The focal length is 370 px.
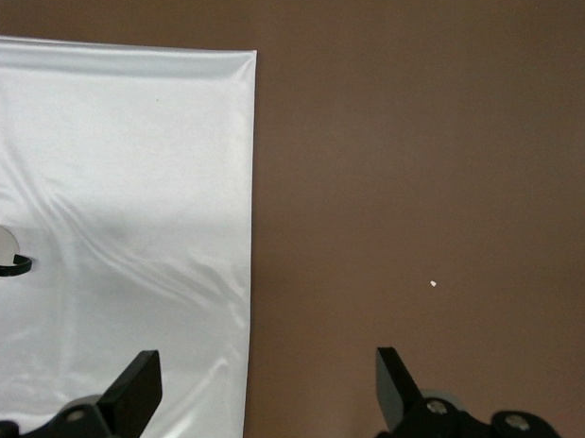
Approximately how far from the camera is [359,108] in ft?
1.865

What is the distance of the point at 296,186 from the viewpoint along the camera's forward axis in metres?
0.578

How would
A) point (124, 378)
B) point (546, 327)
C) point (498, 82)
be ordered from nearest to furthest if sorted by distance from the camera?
point (124, 378), point (498, 82), point (546, 327)

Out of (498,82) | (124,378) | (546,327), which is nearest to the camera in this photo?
(124,378)

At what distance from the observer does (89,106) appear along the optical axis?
1.822ft

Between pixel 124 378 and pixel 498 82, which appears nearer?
pixel 124 378

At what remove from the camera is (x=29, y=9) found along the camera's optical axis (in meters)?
0.541

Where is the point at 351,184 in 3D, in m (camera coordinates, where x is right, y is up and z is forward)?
(0.093, 0.054, 0.580)

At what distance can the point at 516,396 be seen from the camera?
0.623 m

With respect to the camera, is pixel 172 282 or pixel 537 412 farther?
pixel 537 412

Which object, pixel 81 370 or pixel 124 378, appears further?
pixel 81 370

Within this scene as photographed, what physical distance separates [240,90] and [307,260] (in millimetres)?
285

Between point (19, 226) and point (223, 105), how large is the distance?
14.65 inches

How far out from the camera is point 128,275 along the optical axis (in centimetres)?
58.3

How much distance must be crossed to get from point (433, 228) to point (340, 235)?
15.1 centimetres

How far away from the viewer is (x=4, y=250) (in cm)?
55.0

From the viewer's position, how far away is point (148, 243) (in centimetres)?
57.9

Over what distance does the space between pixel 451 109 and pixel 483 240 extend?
218mm

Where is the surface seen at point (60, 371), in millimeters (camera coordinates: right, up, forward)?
(-380, -251, 594)

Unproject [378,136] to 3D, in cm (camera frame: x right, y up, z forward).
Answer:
(13.5, 13.0, 57.3)

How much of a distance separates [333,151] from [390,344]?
33.2cm

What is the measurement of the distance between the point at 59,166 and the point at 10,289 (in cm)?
21.3

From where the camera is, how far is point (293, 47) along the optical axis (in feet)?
1.827
